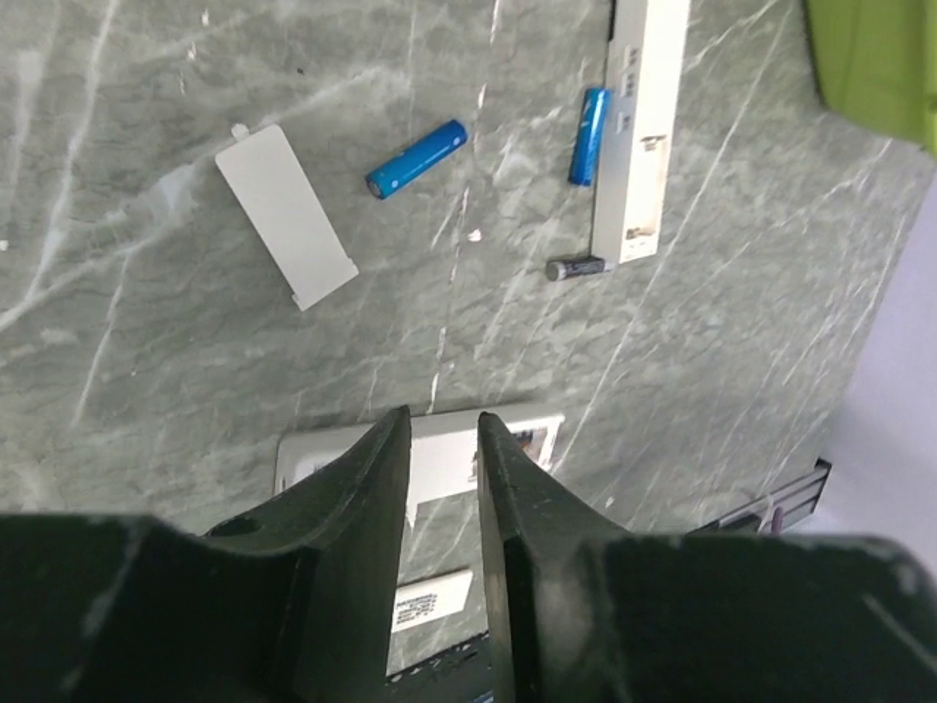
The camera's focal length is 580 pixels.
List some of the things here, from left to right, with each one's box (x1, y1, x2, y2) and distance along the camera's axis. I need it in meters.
- white rectangular box: [215, 124, 357, 310]; 0.187 m
- white rectangular box: [275, 404, 564, 526]; 0.258 m
- blue battery: [366, 120, 467, 199]; 0.207 m
- blue battery: [570, 88, 612, 186]; 0.258 m
- white rectangular box: [591, 0, 690, 264]; 0.245 m
- green plastic container: [807, 0, 937, 155]; 0.321 m

